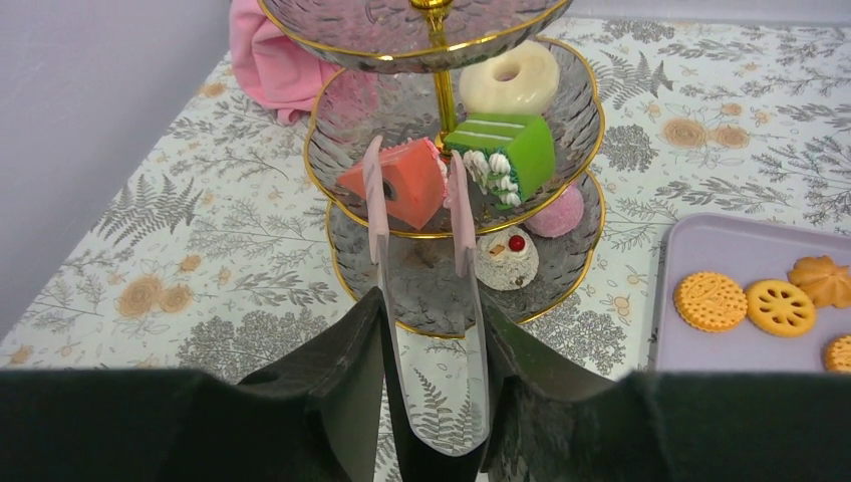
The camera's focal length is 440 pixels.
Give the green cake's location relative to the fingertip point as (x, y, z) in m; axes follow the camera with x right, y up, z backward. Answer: (0.041, 0.076, -0.095)
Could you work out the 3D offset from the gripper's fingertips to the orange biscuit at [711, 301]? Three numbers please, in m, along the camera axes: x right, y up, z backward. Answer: (0.213, -0.024, -0.176)
